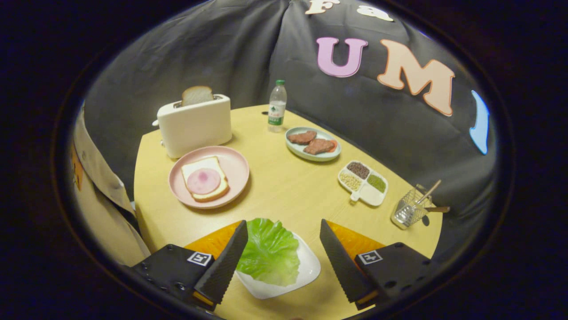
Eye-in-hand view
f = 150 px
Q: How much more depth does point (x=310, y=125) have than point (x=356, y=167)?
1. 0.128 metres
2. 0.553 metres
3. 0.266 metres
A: 3
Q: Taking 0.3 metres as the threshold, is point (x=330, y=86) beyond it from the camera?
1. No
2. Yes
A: 2
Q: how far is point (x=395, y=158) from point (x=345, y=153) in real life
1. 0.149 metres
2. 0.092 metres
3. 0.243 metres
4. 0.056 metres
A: 3
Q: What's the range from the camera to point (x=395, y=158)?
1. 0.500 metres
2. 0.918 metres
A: 1
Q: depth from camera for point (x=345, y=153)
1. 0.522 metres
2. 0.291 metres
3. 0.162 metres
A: 1
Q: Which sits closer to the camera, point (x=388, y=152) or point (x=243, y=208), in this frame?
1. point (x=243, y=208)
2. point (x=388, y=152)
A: 1
